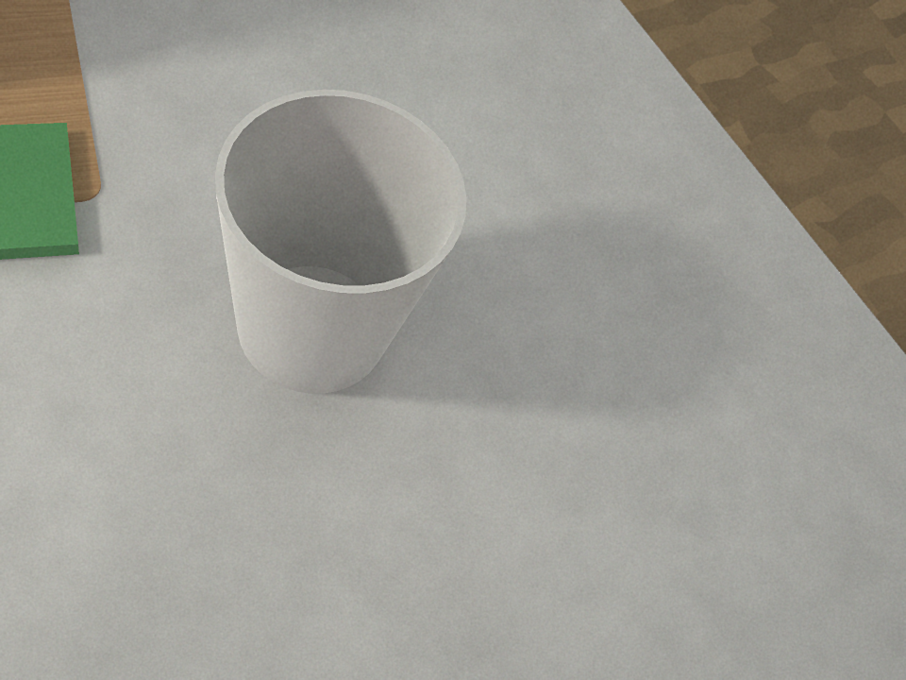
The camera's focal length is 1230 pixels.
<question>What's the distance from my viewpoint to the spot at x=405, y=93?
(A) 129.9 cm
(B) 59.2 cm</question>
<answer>B</answer>
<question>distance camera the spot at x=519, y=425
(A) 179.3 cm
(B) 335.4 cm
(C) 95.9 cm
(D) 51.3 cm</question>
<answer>D</answer>
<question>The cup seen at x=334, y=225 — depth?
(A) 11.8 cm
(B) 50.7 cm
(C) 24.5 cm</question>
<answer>B</answer>
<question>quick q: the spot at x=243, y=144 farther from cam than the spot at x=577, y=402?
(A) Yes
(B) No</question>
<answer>B</answer>
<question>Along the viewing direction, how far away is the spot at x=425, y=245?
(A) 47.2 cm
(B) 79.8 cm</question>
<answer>A</answer>
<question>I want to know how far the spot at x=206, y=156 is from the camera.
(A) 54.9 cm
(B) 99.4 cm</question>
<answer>A</answer>
